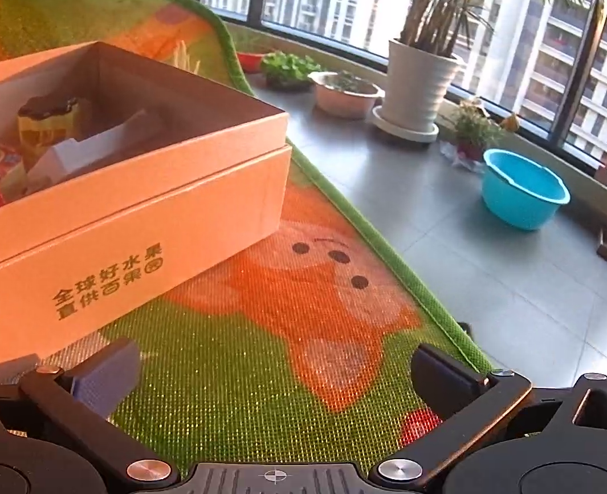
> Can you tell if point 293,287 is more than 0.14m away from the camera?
yes
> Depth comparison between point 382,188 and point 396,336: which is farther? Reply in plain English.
Point 382,188 is the more distant one.
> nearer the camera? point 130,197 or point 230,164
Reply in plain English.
Point 130,197 is nearer.
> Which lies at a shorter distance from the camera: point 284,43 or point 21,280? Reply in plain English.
Should be point 21,280.
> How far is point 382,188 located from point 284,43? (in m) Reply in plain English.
Around 1.330m.
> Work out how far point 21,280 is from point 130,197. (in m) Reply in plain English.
Straight line: 0.047m.
